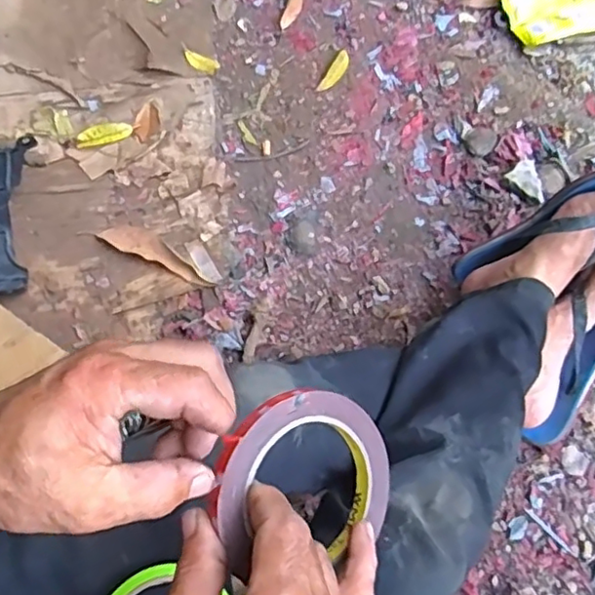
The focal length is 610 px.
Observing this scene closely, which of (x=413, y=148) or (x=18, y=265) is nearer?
(x=18, y=265)

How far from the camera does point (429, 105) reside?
93.9cm

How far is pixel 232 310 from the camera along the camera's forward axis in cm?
80.2

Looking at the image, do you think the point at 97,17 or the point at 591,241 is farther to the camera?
the point at 97,17

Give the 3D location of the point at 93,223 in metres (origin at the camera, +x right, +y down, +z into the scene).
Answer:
(-0.286, -0.103, 0.850)

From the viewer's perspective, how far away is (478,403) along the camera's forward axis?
22.27 inches

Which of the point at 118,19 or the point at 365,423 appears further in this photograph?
the point at 118,19

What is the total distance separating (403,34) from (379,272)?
43.7 centimetres

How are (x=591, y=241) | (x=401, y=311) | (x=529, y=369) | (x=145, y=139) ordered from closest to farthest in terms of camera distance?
(x=529, y=369) < (x=591, y=241) < (x=401, y=311) < (x=145, y=139)

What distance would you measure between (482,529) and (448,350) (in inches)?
7.23

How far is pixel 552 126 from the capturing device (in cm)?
93.7

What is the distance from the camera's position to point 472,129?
0.913 m

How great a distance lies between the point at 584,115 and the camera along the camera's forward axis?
94.4 cm

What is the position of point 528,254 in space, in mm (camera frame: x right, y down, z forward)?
(259, -49, 683)

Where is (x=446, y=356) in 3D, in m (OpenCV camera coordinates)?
(0.149, 0.059, 0.612)

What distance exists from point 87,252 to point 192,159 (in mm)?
207

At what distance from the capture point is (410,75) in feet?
3.189

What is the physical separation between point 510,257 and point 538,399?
0.169 m

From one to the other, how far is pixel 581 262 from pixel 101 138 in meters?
0.680

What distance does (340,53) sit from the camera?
980 millimetres

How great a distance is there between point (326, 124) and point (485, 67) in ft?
0.924

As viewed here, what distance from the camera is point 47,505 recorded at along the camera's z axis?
24.1 centimetres

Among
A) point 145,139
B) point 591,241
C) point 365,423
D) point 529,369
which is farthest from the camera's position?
point 145,139
